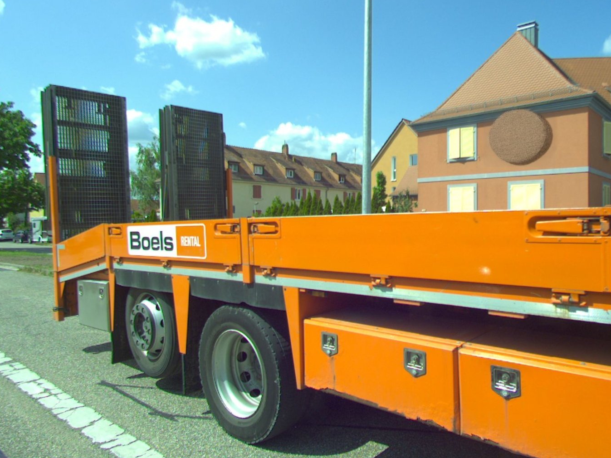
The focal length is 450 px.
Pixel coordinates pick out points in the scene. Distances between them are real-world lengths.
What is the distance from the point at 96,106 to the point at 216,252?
3.91 metres

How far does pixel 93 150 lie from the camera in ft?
19.4

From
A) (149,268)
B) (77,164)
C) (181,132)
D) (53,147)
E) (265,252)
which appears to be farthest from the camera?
(181,132)

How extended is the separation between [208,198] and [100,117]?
1.84m

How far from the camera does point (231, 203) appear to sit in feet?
23.8

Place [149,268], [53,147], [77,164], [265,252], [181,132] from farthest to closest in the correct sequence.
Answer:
[181,132] > [77,164] > [53,147] > [149,268] > [265,252]

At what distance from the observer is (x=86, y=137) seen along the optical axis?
5933 millimetres

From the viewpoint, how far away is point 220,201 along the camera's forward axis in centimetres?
722

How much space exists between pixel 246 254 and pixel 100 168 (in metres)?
3.96

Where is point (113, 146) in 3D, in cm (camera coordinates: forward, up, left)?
(615, 106, 252)

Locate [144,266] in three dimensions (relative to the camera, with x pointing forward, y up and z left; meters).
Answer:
(4.13, -0.32, 1.42)

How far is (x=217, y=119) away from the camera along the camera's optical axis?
7.18 m

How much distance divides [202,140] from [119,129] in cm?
122

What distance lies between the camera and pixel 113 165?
20.2 feet

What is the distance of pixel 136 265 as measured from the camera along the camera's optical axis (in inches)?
166

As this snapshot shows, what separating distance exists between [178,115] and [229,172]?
112 cm

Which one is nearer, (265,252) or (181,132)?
(265,252)

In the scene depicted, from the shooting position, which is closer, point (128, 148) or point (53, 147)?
point (53, 147)

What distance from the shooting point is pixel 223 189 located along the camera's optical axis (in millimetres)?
7251

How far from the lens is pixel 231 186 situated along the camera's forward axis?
7.26 m

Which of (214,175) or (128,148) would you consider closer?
(128,148)

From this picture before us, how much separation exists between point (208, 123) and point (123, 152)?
4.63 ft

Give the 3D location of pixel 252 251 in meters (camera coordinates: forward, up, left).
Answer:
(2.93, -0.14, 0.33)
